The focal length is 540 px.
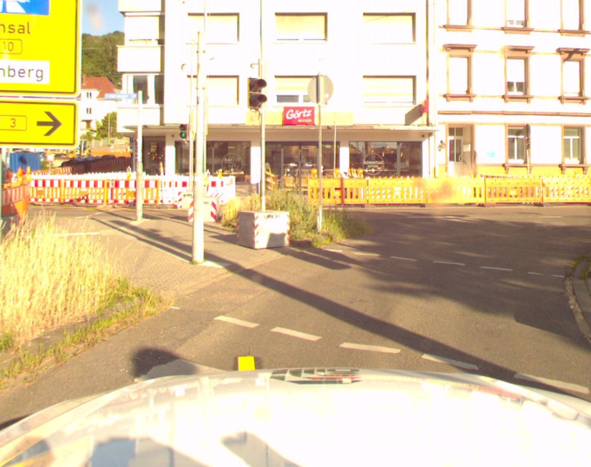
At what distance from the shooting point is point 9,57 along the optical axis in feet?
18.0

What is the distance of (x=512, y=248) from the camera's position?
977cm

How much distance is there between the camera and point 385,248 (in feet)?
31.9

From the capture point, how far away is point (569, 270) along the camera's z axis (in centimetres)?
808

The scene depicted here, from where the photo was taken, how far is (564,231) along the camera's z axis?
12518mm

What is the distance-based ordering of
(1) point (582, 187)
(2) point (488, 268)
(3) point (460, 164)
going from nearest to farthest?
(2) point (488, 268)
(1) point (582, 187)
(3) point (460, 164)

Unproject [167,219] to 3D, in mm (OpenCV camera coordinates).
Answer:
(-3327, -394, 14369)

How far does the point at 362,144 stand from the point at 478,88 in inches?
279

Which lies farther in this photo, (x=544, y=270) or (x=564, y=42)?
(x=564, y=42)

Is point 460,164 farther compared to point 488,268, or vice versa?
point 460,164

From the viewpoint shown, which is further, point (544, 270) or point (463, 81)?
point (463, 81)

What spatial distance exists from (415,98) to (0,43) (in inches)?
866

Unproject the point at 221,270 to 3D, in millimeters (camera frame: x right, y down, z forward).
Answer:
(-1017, 487, 7686)

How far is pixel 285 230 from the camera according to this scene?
9.85 m

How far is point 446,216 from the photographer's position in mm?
15252

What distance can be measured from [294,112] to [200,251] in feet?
54.7

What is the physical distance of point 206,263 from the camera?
8181 millimetres

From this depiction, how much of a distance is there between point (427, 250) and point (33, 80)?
665 centimetres

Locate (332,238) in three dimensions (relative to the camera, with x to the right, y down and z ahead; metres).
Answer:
(0.74, 0.07, 10.57)

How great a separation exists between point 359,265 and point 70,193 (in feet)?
52.0

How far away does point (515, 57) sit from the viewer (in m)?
25.2

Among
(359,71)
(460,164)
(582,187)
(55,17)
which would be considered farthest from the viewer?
(460,164)

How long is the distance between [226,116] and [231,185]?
4.32 metres
